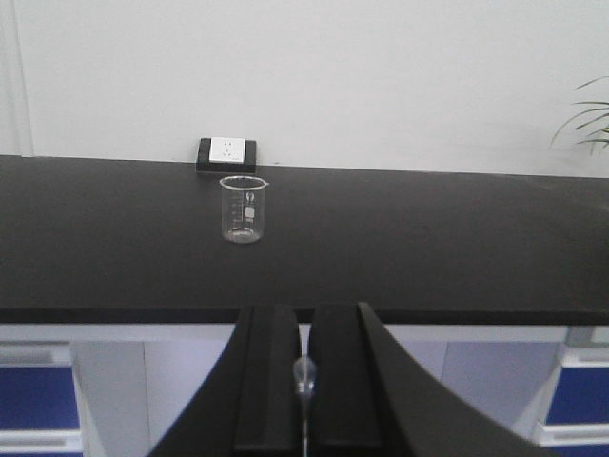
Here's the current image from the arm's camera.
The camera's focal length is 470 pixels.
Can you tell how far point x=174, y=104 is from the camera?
1218mm
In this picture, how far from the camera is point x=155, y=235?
783mm
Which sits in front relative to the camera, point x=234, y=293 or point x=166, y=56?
Point x=234, y=293
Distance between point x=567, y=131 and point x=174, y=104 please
1072mm
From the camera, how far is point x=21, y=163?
1173mm
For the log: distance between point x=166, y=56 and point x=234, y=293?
788mm
